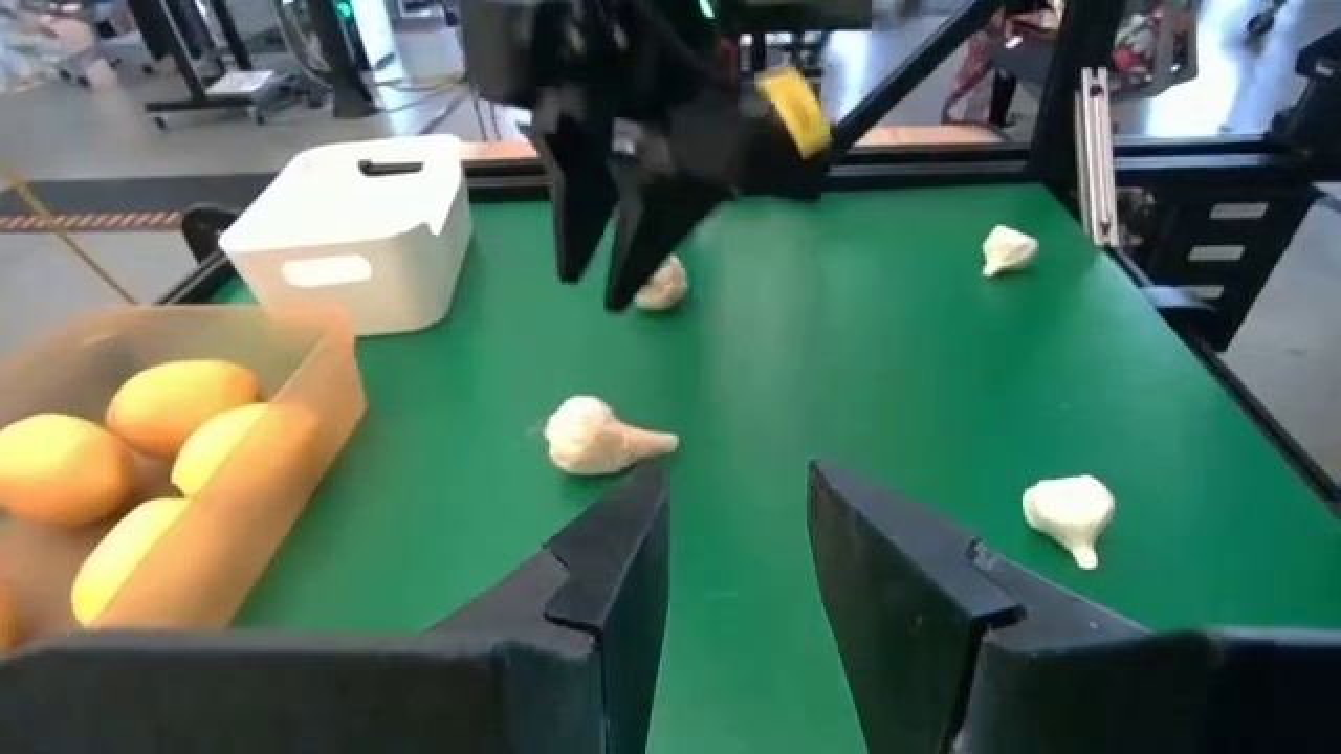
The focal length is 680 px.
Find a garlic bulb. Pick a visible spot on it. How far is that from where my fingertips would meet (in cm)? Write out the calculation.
Where the fingertips would meet: pixel (739, 503), depth ≈ 11.0 cm
Garlic bulb: pixel (1069, 503), depth ≈ 30.6 cm
Ahead = object depth - fingertip depth = 30.6 - 11.0 = 19.6 cm
Right of the fingertips ≈ 16.9 cm
Down from the fingertips ≈ 3.5 cm
Total distance = √(ahead² + right² + down²) = √(19.6² + 16.9² + 3.5²) = 26.1 cm
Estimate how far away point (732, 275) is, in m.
0.535
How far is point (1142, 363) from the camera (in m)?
0.418
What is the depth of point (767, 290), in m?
0.515
